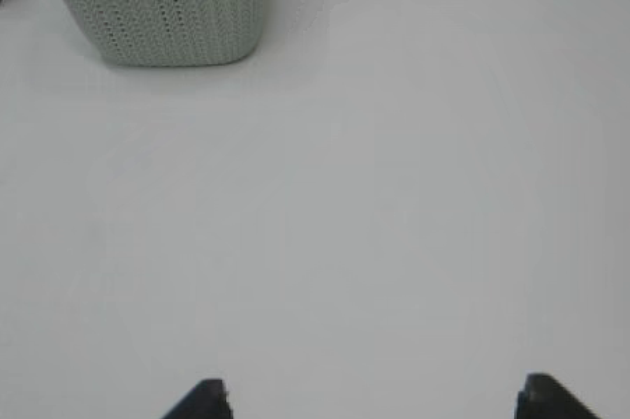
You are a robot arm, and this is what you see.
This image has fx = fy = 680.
Question: what's the in-plane offset to the basket located at x=155, y=3 from the tool tip's line
Answer: Left 13.8cm, up 3.4cm.

Question: What's the along-axis gap between the gripper tips and the basket located at x=155, y=3?
Answer: 40.0cm.

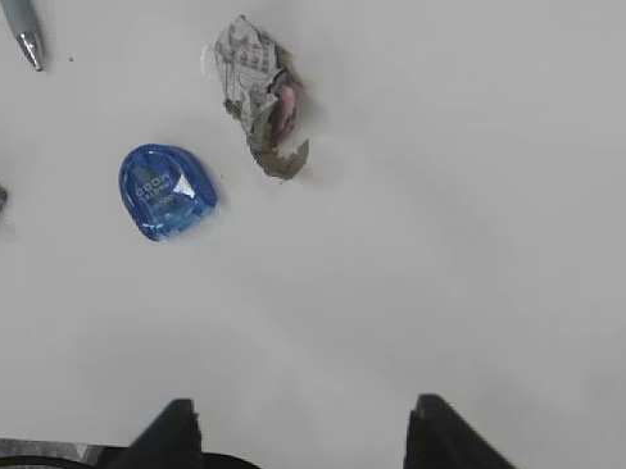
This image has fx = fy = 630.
Question: what's the in-plane offset to the grey pen located at x=22, y=18 from the tool tip's line
Answer: Left 12.1cm, up 6.4cm.

Question: What's the along-axis gap between the gripper tips and the grey pen located at x=22, y=18?
Answer: 21.4cm.

